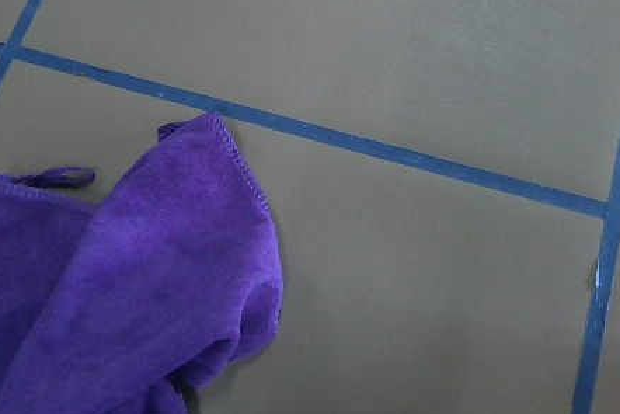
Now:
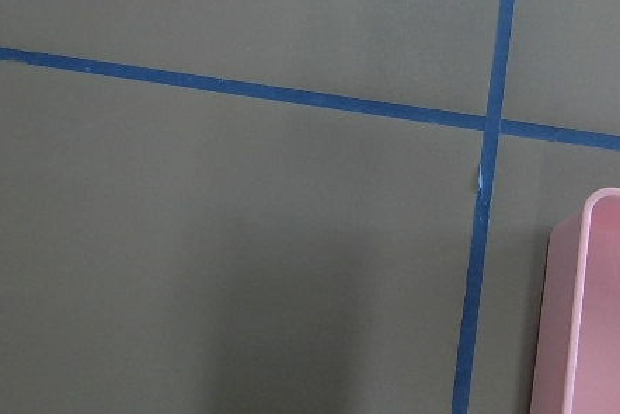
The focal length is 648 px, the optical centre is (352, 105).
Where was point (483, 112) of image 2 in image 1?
[605, 198]
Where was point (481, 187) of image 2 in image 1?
[598, 285]
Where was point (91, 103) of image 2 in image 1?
[161, 132]
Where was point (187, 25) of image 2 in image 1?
[275, 60]
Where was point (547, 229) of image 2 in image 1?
out of view
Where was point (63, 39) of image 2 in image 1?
[139, 60]
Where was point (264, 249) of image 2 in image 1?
[336, 326]
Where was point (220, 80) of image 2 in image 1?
[306, 124]
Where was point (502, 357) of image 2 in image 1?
out of view
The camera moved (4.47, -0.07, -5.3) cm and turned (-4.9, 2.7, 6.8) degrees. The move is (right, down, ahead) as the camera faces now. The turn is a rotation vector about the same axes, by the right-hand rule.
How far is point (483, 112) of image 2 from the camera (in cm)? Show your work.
Same point in image 1: (605, 198)
Lens distortion: small
Without the rotation = (605, 198) rotated by (4.9, -2.7, -6.8) degrees = (575, 113)
Shift in x = 575 − 483 = 92 px
Pixels from centre = 575 − 352 = 223 px
Depth = (focal length × move right − pixels from centre × move ahead) / shift = (648 × 4.47 − 223 × (-5.3)) / 92 = (2896.56 − (-1181.9)) / 92 = 4078.46 / 92 = 44.3 cm
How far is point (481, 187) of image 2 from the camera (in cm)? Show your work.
Same point in image 1: (598, 285)
Lens distortion: small
Without the rotation = (598, 285) rotated by (4.9, -2.7, -6.8) degrees = (575, 197)
Shift in x = 575 − 481 = 94 px
Pixels from centre = 575 − 352 = 223 px
Depth = (focal length × move right − pixels from centre × move ahead) / shift = (648 × 4.47 − 223 × (-5.3)) / 94 = (2896.56 − (-1181.9)) / 94 = 4078.46 / 94 = 43.4 cm
